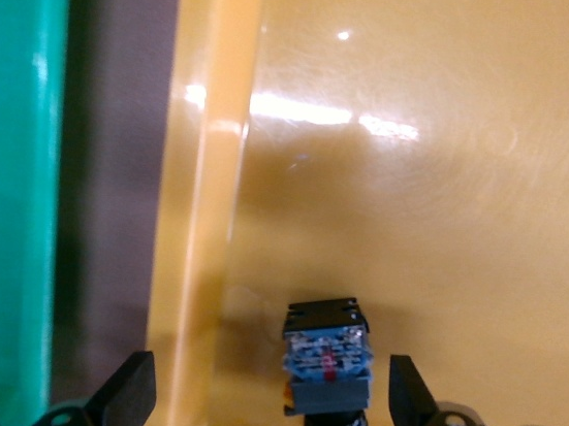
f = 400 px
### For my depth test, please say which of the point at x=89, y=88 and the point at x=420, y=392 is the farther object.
point at x=89, y=88

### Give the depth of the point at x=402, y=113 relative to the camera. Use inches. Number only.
6.6

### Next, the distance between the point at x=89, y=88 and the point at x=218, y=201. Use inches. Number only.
2.9

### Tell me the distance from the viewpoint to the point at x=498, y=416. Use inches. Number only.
7.5

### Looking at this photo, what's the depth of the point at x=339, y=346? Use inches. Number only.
6.3

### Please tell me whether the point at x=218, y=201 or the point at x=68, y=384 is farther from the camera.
point at x=68, y=384

